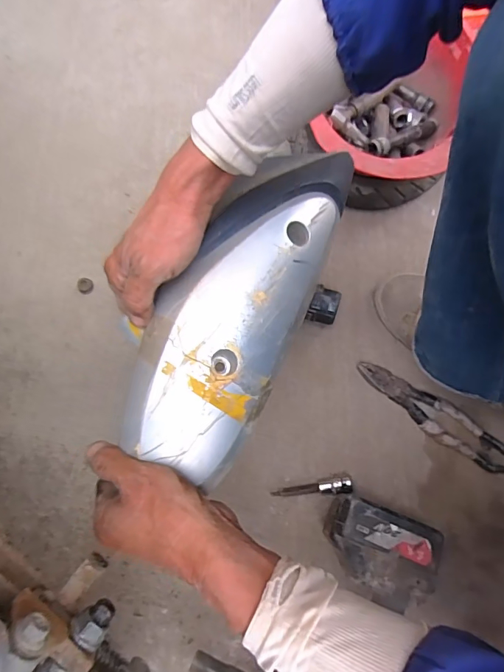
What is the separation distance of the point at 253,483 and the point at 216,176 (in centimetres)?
36.8

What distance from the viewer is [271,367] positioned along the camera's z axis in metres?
0.366

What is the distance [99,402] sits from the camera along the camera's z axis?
1.860ft

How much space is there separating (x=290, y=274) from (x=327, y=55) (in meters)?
0.163

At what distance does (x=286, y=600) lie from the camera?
10.17 inches

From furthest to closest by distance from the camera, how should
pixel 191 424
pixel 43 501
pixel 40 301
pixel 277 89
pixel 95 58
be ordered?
pixel 95 58
pixel 40 301
pixel 43 501
pixel 191 424
pixel 277 89

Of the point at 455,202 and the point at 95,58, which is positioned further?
the point at 95,58

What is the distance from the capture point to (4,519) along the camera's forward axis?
0.536 metres

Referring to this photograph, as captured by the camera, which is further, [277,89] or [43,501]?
[43,501]

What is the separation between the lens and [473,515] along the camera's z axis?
51.9 centimetres

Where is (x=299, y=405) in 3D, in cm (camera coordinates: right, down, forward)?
(6.2, 9.1, 55.9)

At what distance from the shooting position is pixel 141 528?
0.289 metres

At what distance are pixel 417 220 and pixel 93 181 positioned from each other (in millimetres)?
510

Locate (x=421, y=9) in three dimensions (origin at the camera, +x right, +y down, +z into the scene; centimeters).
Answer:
(9.6, -18.6, 24.4)

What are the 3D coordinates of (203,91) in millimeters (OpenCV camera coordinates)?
(-82, -417, 729)

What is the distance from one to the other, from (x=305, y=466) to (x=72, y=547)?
11.87 inches

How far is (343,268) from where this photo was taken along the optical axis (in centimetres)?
60.7

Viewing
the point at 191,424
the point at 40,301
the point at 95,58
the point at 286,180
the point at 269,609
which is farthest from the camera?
the point at 95,58

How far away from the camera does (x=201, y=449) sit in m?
0.336

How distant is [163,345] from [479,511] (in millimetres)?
441

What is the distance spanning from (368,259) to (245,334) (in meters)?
0.329

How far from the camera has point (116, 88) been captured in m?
0.752
